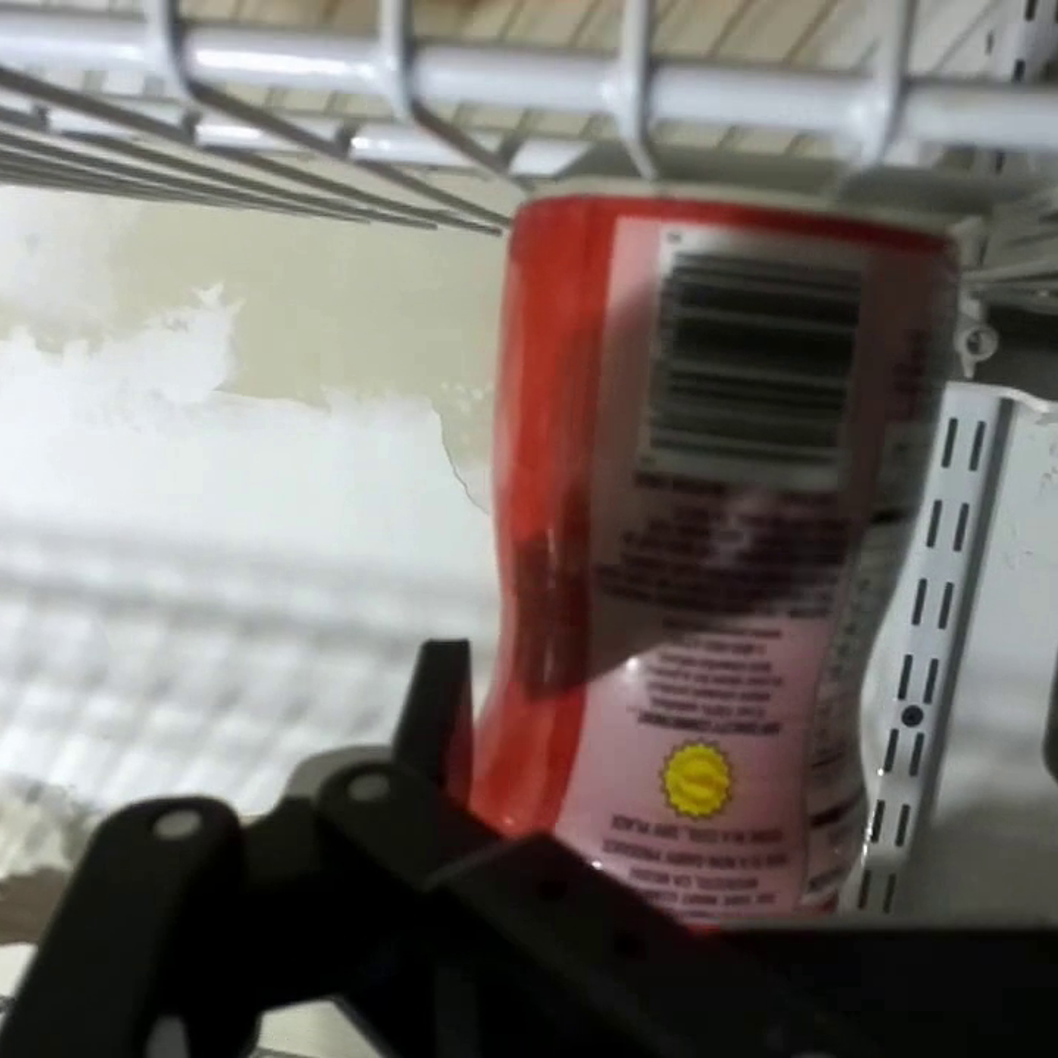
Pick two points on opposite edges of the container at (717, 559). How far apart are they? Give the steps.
Physical size ≈ 6.1 cm
Edges: (495, 541), (893, 578)
Size in pixels = sqrt((893 - 495)^2 + (578 - 541)^2) = 400 px
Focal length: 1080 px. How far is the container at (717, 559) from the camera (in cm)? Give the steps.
Depth = focal length * physical size / size in pixels = 1080 * 6.1 / 400 = 16.5 cm
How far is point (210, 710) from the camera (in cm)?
51.2
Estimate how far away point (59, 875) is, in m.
0.543
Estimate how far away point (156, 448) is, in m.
0.492
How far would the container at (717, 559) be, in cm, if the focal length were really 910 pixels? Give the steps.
Depth = focal length * physical size / size in pixels = 910 * 6.1 / 400 = 13.9 cm
